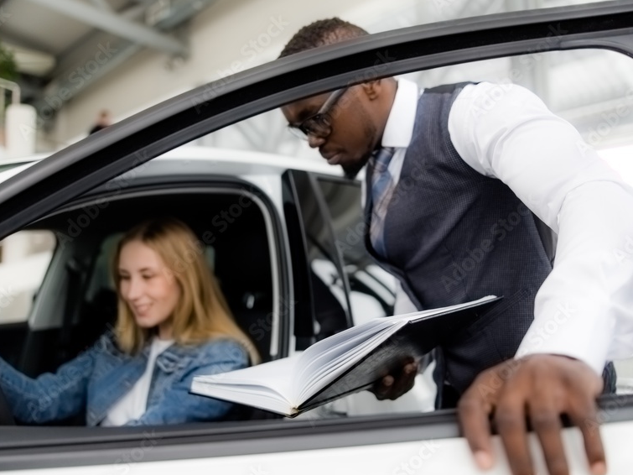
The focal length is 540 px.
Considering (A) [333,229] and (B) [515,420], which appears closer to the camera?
(B) [515,420]

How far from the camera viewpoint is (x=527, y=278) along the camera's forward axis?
3.42 ft

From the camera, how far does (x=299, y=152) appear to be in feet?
16.3

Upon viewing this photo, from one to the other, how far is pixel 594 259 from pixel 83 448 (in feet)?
1.90

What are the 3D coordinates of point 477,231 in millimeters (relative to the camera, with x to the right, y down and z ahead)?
(311, -12, 1057)

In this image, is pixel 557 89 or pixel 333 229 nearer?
pixel 333 229

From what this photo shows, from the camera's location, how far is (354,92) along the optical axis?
1.08m

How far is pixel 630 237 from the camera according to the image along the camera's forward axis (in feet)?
2.05

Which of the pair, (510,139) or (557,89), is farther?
(557,89)

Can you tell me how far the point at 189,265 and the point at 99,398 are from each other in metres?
0.41

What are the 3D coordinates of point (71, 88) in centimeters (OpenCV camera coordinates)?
(-374, -228, 799)

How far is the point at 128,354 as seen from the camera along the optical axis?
142 cm

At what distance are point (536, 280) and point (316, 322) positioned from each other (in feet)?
2.22

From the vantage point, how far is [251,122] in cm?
562

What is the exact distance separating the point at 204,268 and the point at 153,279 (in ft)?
0.48

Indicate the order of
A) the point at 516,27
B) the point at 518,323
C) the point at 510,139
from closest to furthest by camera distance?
the point at 516,27 → the point at 510,139 → the point at 518,323

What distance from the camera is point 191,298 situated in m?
1.40

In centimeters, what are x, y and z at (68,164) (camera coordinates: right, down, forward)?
(-29, -8, 60)

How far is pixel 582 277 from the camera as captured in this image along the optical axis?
0.59 metres

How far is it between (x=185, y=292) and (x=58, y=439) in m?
0.83

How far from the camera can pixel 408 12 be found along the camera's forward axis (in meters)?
4.00

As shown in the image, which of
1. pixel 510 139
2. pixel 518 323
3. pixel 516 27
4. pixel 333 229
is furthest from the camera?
pixel 333 229

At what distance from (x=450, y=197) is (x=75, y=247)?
126cm
